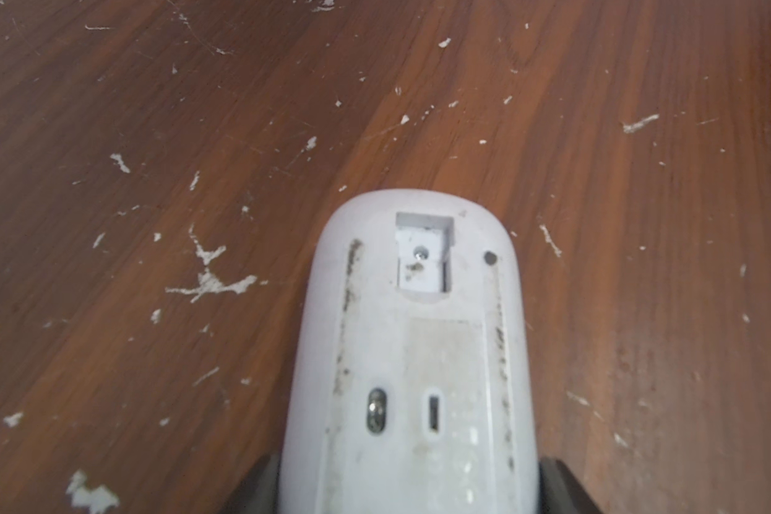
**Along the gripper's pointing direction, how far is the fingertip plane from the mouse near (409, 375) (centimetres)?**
Approx. 0.7 cm.

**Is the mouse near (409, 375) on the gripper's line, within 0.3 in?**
No.

